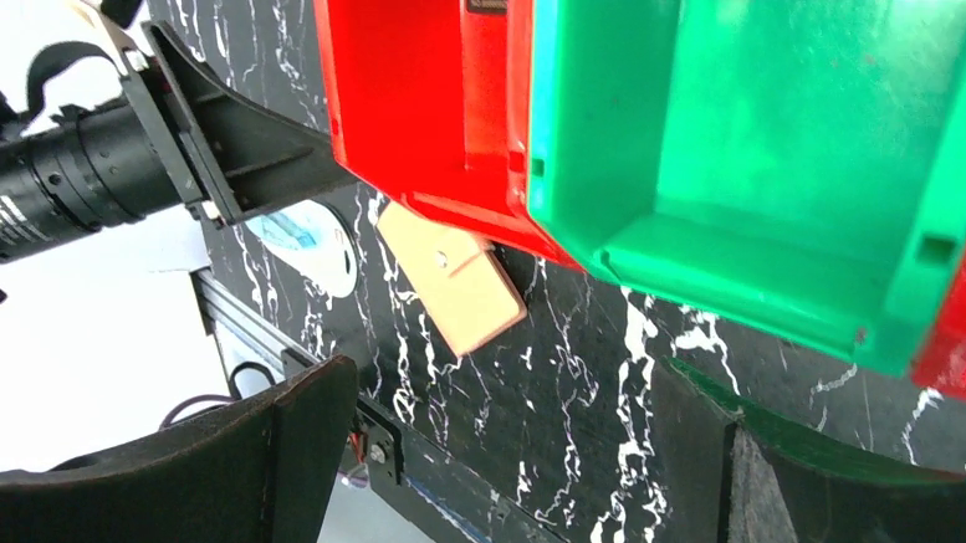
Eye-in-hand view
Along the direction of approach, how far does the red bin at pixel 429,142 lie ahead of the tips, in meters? 0.165
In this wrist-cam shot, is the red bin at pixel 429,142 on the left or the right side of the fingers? left
